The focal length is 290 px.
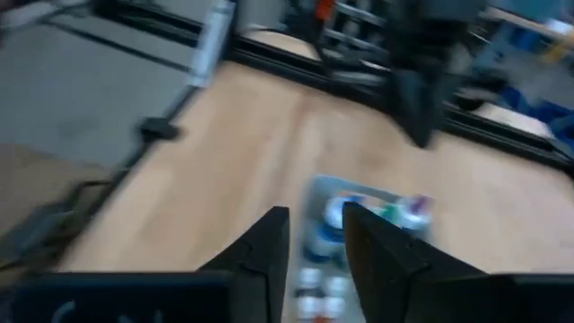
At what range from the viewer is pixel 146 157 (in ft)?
1.22

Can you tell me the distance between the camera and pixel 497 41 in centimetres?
203.6

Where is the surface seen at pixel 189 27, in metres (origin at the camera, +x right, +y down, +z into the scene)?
(-0.196, -0.269, 0.572)

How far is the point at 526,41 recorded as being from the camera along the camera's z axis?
3.22 m

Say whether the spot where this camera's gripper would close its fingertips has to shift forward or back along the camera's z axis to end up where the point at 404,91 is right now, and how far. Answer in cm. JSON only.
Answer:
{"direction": "forward", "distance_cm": 17.3}

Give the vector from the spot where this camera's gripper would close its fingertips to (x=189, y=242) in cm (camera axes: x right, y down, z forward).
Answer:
(-11.7, 6.7, 20.4)

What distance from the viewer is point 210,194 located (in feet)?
1.17

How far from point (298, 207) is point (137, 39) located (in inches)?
79.68

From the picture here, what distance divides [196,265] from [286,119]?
27.0 centimetres

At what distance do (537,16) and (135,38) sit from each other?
247.1cm

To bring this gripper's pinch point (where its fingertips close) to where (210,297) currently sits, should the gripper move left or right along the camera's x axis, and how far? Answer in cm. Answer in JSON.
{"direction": "left", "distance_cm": 2.0}

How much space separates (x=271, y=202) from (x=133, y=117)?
4.446ft

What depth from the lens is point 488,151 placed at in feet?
1.83

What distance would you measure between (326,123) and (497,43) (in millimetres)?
2236

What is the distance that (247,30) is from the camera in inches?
24.41

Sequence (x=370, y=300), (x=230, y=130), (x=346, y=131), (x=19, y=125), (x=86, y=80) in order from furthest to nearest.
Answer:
(x=86, y=80)
(x=19, y=125)
(x=346, y=131)
(x=230, y=130)
(x=370, y=300)

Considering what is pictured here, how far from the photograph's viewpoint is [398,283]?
64mm

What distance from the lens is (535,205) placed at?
0.49 meters

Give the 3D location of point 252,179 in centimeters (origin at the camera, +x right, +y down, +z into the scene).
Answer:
(-4.8, 2.2, 38.7)

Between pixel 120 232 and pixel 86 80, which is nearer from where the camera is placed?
pixel 120 232

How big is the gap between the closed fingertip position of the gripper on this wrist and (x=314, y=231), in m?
0.20

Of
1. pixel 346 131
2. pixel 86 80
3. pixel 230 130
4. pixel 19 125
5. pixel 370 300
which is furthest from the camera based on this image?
pixel 86 80

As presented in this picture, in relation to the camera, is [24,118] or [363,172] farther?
[24,118]

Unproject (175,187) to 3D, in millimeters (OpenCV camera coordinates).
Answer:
(-137, 30, 352)

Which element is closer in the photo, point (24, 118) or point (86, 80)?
point (24, 118)

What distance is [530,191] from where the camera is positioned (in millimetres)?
507

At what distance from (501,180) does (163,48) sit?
199.1 centimetres
